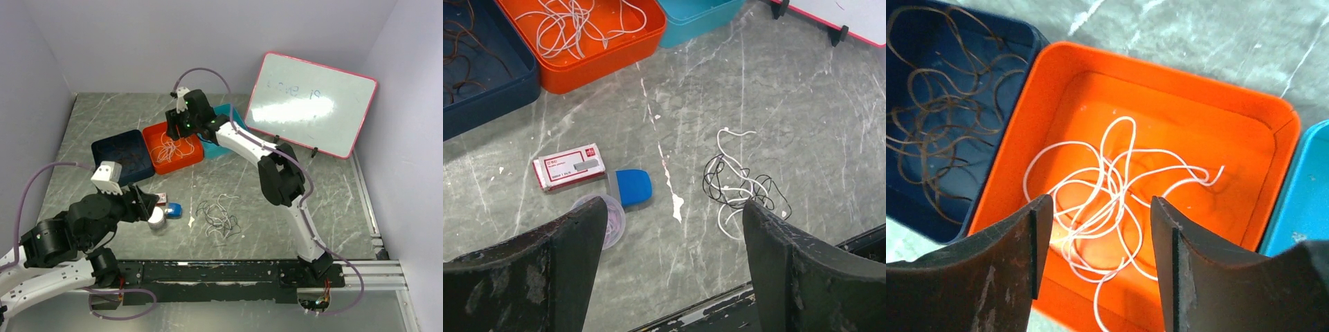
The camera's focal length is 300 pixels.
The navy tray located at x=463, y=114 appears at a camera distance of 31.6 centimetres.
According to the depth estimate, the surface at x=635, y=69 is 44.2 centimetres from the camera.
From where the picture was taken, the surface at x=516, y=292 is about 7.3 centimetres away.
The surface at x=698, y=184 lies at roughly 42.0 centimetres from the camera.
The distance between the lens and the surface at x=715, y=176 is 43.3 centimetres.
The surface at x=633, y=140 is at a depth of 40.8 centimetres.
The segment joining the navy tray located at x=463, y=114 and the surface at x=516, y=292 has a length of 30.6 centimetres.
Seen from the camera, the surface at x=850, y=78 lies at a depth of 61.1 centimetres.
